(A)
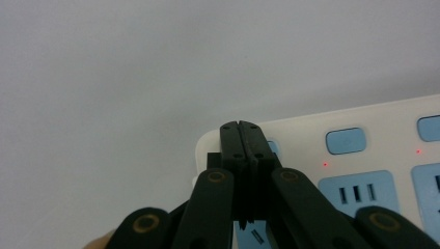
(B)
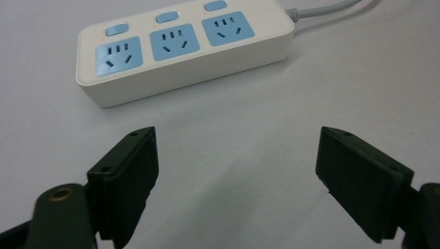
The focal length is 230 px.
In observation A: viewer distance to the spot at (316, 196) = 6.2 cm
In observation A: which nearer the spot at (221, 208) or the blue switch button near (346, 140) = The spot at (221, 208)
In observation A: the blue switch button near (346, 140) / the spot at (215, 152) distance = 6.4 cm
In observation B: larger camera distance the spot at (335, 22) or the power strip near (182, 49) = The spot at (335, 22)
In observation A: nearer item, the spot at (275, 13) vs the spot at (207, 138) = The spot at (207, 138)
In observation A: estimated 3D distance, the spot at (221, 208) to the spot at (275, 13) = 13.6 cm
